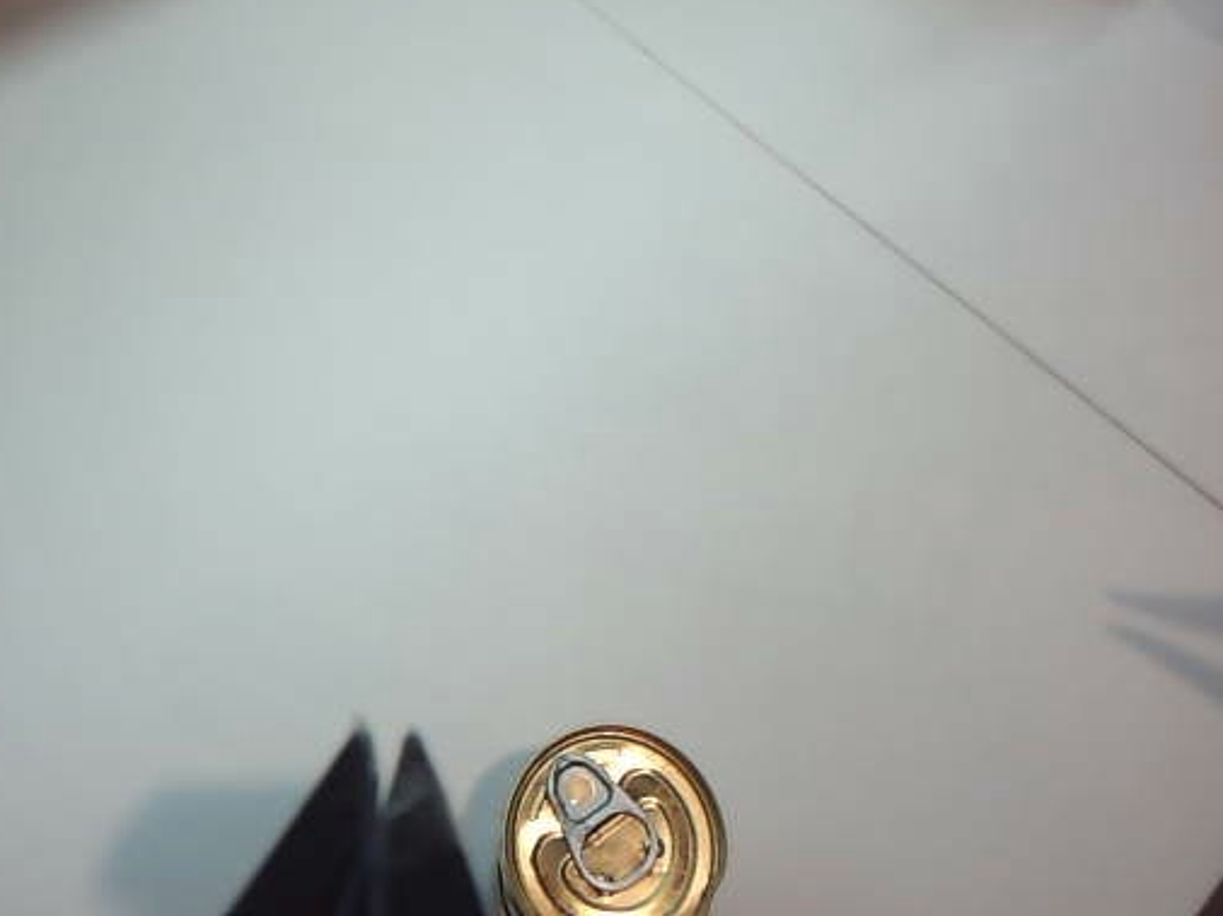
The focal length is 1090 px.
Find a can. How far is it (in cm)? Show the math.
Location: (617, 830)
Endpoints: (506, 820), (721, 820)
Span in pixels = 721 − 506 = 215 px
Actual span ≈ 5.3 cm
Distance = focal length × actual span ÷ span in pixels = 1090 × 5.3 ÷ 215 = 26.9 cm
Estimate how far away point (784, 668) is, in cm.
39.8
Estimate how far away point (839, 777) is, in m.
0.379
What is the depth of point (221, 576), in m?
0.406
